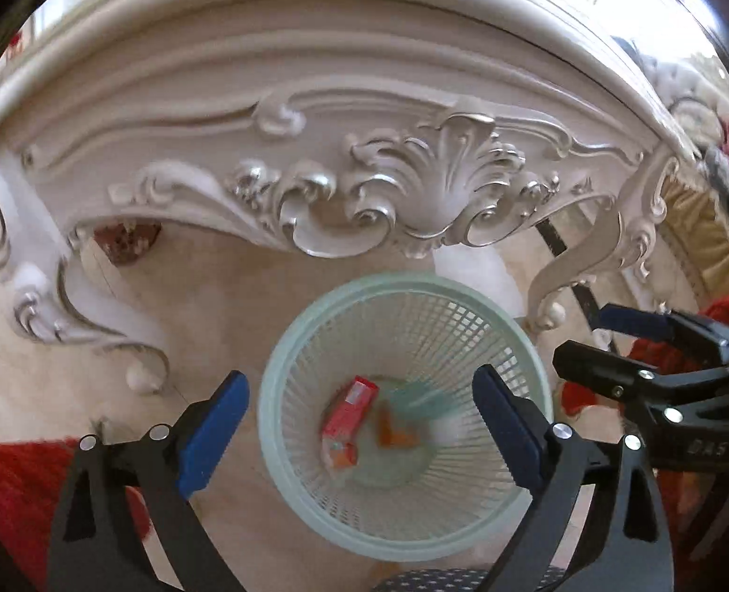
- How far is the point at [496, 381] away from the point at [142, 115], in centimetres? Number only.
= 20.5
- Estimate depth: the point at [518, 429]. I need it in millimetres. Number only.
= 72
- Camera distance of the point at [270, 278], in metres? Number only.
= 0.525
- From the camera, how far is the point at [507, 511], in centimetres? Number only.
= 16.2
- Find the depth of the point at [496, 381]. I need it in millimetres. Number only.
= 93
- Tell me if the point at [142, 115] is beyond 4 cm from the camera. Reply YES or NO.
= YES
